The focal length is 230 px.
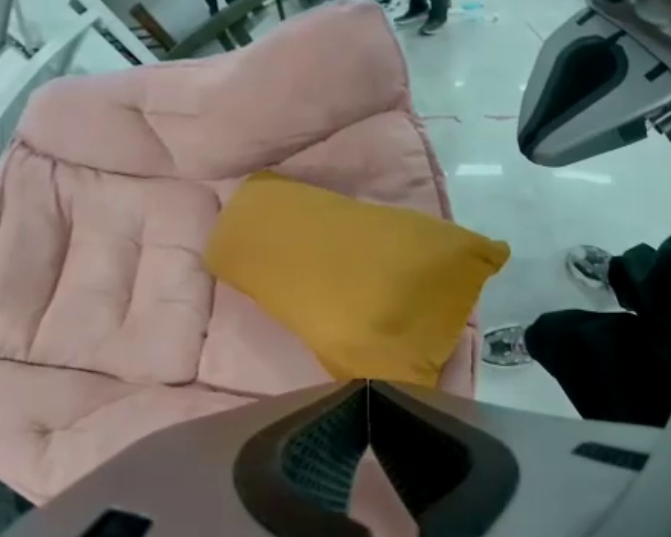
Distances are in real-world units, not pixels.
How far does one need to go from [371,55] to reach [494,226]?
613mm

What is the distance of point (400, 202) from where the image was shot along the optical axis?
271 mm

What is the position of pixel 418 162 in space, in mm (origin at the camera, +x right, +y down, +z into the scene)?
(106, -139, 273)

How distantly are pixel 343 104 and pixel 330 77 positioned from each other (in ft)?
0.133

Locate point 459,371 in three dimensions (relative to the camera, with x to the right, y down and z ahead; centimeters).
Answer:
(11.6, 9.9, 18.9)

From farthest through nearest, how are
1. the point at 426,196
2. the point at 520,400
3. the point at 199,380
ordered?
the point at 520,400, the point at 199,380, the point at 426,196

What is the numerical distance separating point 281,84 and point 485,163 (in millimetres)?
750

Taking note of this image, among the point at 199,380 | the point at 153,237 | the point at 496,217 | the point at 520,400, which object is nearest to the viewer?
the point at 199,380

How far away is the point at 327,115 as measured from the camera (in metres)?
0.286

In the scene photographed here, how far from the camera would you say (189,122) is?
1.013ft

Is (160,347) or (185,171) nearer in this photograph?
(160,347)

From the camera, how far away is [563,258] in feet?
1.641

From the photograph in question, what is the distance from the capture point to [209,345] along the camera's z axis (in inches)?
13.15

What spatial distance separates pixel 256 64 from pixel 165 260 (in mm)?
334

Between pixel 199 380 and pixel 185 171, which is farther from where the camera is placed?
pixel 185 171

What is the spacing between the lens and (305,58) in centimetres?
23.0

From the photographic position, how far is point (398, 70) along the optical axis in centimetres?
25.2

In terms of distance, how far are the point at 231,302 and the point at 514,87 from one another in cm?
136.2

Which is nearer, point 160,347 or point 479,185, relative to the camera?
point 160,347

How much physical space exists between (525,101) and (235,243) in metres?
0.311

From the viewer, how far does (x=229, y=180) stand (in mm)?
401

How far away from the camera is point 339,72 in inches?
9.52

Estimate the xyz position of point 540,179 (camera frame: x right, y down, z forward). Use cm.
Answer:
(69.5, -31.5, 58.5)
